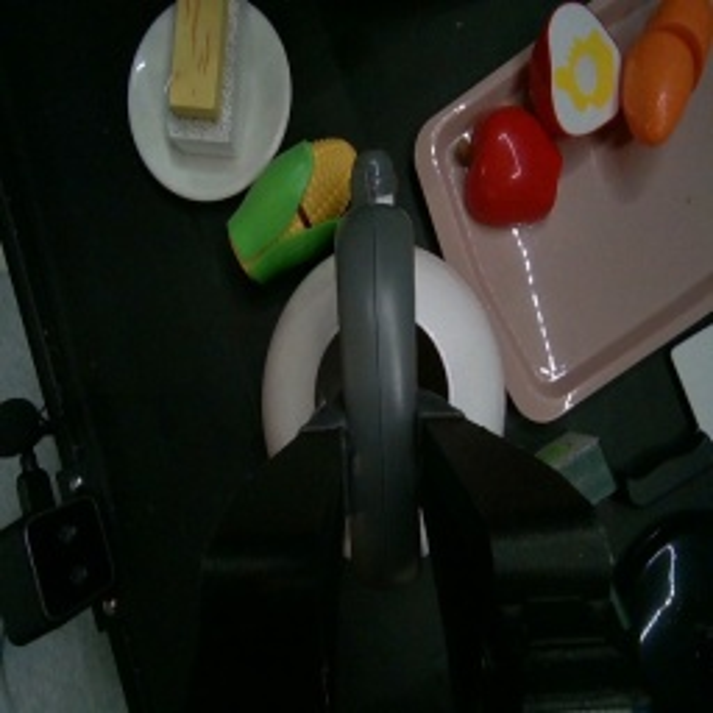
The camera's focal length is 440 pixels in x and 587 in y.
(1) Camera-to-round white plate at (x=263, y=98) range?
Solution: 34.5 centimetres
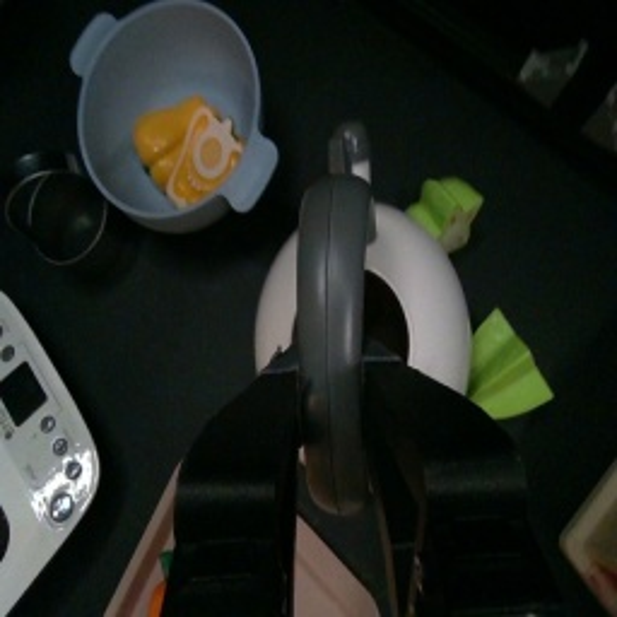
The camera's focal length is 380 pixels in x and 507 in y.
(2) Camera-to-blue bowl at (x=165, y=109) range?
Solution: 29.7 centimetres
